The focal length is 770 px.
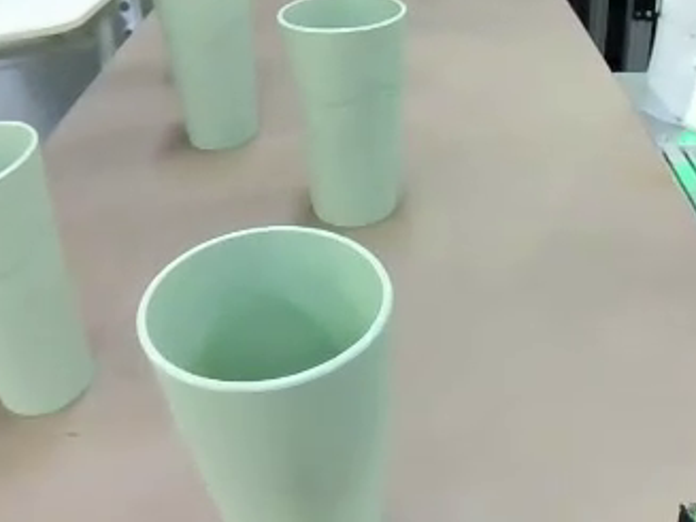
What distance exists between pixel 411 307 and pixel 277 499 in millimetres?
254

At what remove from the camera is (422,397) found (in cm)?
44.1

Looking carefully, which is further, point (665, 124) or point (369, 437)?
point (665, 124)

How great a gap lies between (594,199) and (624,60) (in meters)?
1.81

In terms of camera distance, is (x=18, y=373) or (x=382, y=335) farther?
(x=18, y=373)

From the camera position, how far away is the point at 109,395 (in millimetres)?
461

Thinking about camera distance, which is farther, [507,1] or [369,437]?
[507,1]

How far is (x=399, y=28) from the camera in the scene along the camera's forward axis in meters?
0.51

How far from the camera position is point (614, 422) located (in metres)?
0.41

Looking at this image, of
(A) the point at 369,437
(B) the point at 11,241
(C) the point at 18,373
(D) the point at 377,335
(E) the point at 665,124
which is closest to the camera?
(D) the point at 377,335

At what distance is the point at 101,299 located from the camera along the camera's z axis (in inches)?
21.17

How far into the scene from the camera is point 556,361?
457 millimetres

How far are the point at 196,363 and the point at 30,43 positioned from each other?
1.09 metres

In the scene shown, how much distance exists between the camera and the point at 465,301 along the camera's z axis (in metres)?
0.51

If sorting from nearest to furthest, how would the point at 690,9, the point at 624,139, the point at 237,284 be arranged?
the point at 237,284
the point at 624,139
the point at 690,9

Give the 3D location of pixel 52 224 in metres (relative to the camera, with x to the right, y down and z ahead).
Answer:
(-0.164, -0.021, 0.409)

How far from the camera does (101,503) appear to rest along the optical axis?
392mm

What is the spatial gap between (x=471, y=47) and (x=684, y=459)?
2.033ft

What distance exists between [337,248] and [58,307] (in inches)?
8.41

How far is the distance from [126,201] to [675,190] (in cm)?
46.6

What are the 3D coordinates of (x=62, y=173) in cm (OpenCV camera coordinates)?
(-27.3, -8.5, 70.3)

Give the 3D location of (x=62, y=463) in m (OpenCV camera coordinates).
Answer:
(-0.166, 0.114, 0.417)

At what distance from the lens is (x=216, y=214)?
2.032 ft
